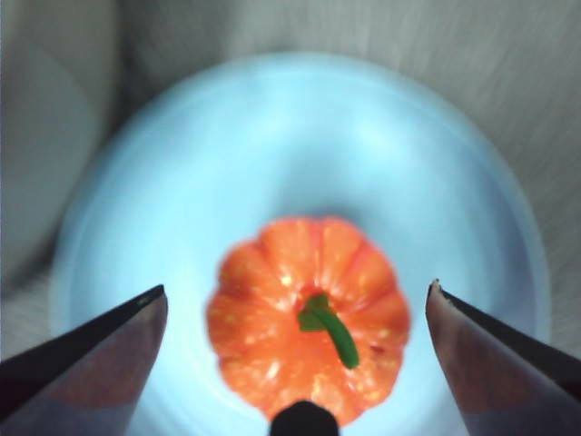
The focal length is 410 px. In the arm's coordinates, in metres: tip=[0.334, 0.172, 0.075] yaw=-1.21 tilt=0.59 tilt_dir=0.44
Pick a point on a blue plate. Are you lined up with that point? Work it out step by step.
Blue plate: at (300, 136)
Where the gripper would land: (297, 296)
Error right in the picture ≈ -0.002 m
Error up in the picture ≈ 0.079 m
Picture right, in the arm's axes = (cos(yaw), sin(yaw)) = (cos(-1.21), sin(-1.21)) = (0.353, -0.936)
Picture up, in the arm's axes = (-sin(yaw), cos(yaw)) = (0.936, 0.353)
Move = error right * picture right + error up * picture up = -0.002 * (0.353, -0.936) + 0.079 * (0.936, 0.353) = (0.073, 0.030) m
Goal = tip + move = (0.334, 0.172) + (0.073, 0.030) = (0.407, 0.202) m
Distance to move = sqrt(0.073^2 + 0.030^2) = 0.079 m
Lined up (within 0.02 m)? 0.079 >= 0.02, so no
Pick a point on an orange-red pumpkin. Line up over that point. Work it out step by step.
Orange-red pumpkin: at (309, 331)
Where the gripper would land: (297, 296)
Error right in the picture ≈ 0.003 m
Error up in the picture ≈ -0.011 m
Picture right, in the arm's axes = (cos(yaw), sin(yaw)) = (cos(-1.21), sin(-1.21)) = (0.353, -0.936)
Picture up, in the arm's axes = (-sin(yaw), cos(yaw)) = (0.936, 0.353)
Move = error right * picture right + error up * picture up = 0.003 * (0.353, -0.936) + (-0.011) * (0.936, 0.353) = (-0.009, -0.007) m
Goal = tip + move = (0.334, 0.172) + (-0.009, -0.007) = (0.325, 0.165) m
Distance to move = sqrt((-0.009)^2 + (-0.007)^2) = 0.011 m
Lined up before the move (within 0.02 m)? 0.011 < 0.02, so yes
